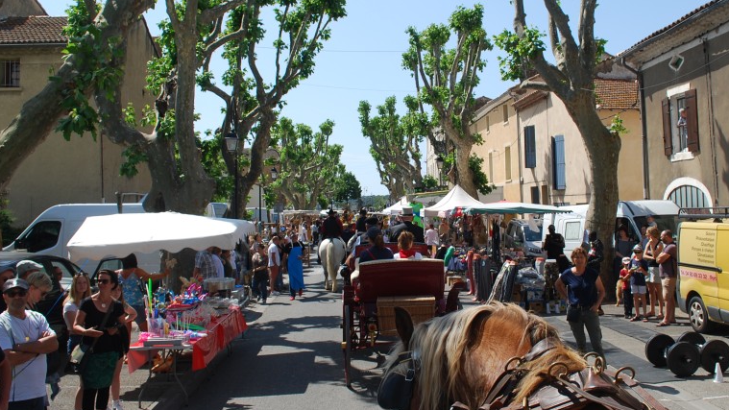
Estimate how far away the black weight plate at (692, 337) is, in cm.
903.9
